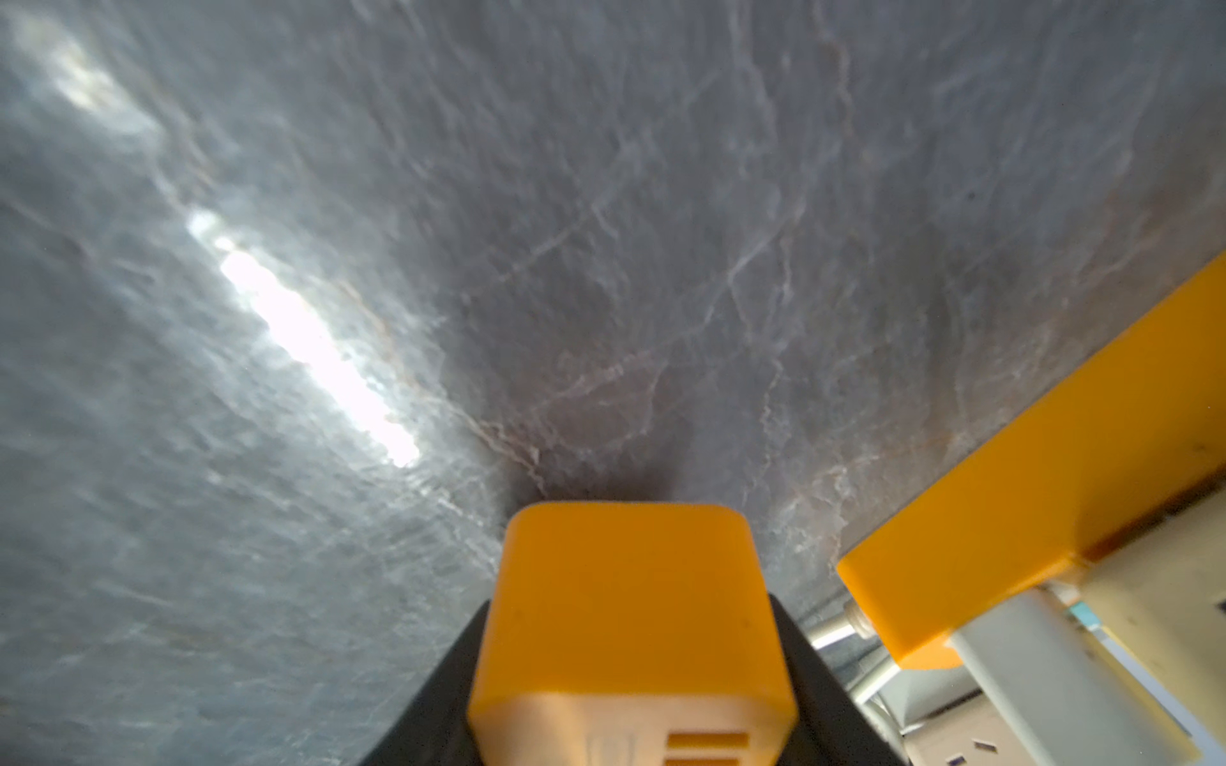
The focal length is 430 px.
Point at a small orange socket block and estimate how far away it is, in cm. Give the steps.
Pixel: (632, 668)
Opposite edges: (484, 634), (777, 634)
Span in pixels = 777 - 484 = 293 px
True span ≈ 4.5 cm
Distance from the camera = focal length × true span / span in pixels = 430 × 4.5 / 293 = 6.6 cm
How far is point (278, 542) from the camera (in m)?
0.08
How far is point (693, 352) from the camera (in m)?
0.08
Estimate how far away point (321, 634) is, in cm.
10.2
